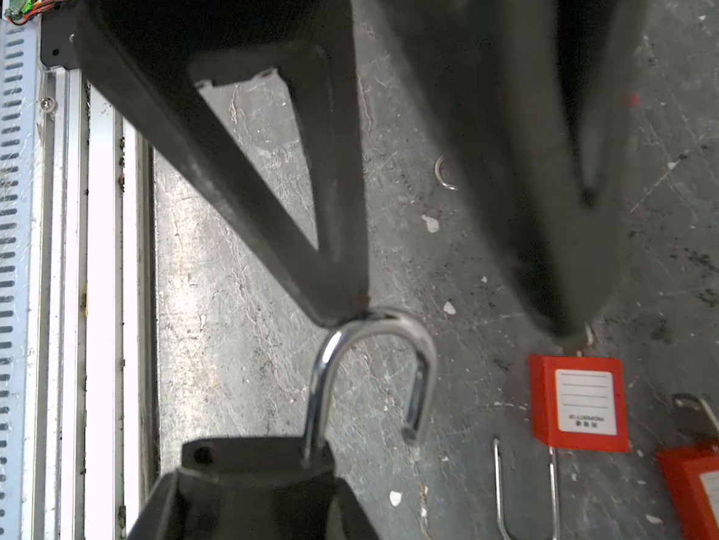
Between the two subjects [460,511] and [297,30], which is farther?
[460,511]

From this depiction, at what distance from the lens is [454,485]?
269 mm

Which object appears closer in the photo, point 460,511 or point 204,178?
point 204,178

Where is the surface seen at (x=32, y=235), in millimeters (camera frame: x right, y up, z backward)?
(-249, 25, -265)

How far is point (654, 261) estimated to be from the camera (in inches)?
11.67

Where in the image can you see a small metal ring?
(443, 173)

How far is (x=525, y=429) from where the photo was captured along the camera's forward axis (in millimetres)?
277

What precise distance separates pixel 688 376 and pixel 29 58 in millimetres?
500

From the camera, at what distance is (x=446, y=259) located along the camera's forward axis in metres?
0.287

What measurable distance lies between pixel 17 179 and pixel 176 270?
0.153 meters

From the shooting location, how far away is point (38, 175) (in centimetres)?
27.1

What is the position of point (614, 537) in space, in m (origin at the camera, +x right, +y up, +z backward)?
(0.133, -0.137, -0.273)

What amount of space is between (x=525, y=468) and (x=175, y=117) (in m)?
0.272

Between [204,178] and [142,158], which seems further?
[142,158]

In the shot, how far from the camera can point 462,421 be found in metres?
0.274

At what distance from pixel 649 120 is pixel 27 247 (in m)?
0.431

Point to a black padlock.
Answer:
[254,521]

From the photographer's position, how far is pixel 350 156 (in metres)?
0.103

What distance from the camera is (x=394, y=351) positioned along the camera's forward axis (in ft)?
0.908
